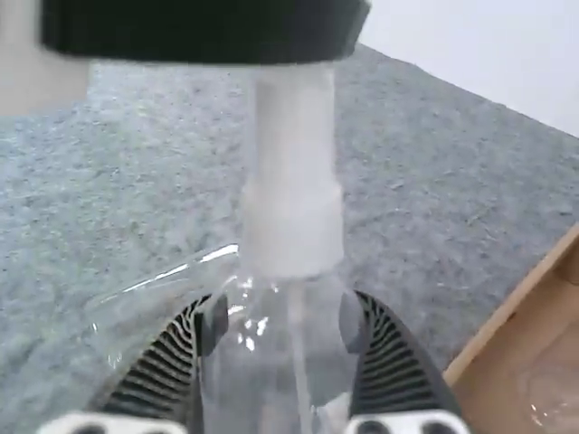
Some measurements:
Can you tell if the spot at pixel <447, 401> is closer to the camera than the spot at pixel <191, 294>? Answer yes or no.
Yes.
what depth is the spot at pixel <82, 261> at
26.6 centimeters.
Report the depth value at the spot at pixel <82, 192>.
30.4 centimeters.
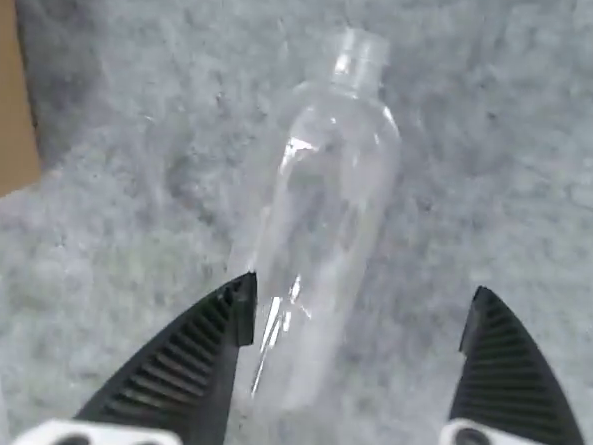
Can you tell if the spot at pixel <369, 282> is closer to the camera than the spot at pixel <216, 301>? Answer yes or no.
No.
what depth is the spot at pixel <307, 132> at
15.2 centimeters.
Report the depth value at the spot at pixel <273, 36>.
14.3 centimeters.
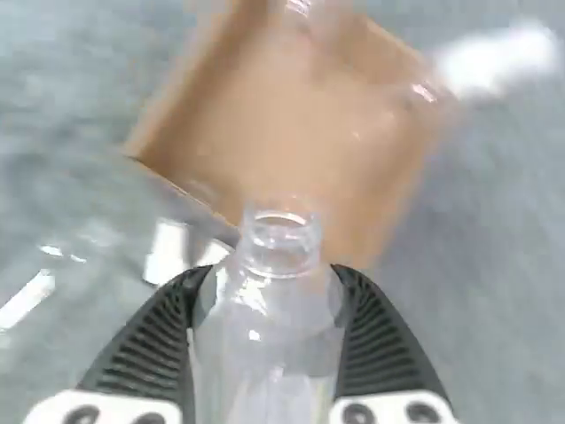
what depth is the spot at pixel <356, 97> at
33.4 centimeters.
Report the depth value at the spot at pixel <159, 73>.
30.4 centimeters.
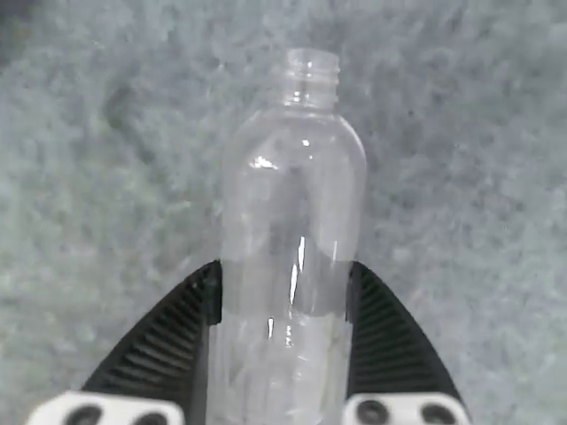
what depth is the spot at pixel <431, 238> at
15.6 centimeters.
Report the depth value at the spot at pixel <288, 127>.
12.8 centimeters.
